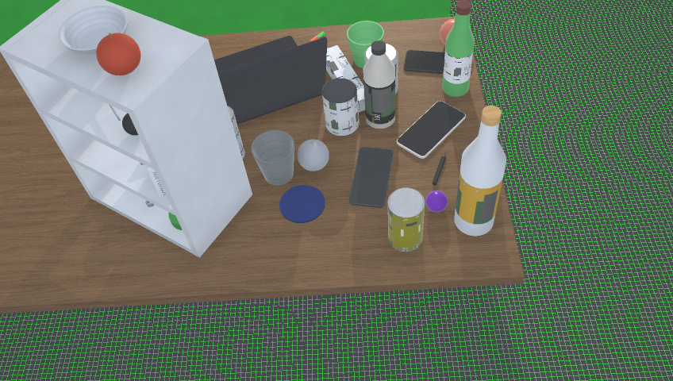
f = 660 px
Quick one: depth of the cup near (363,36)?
1.57 m
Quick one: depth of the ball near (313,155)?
1.34 m
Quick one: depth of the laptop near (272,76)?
1.37 m
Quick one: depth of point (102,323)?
2.15 m
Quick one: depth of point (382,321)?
2.08 m
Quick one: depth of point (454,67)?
1.43 m
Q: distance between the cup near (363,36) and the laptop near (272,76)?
0.31 m
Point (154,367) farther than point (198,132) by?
0.93 m
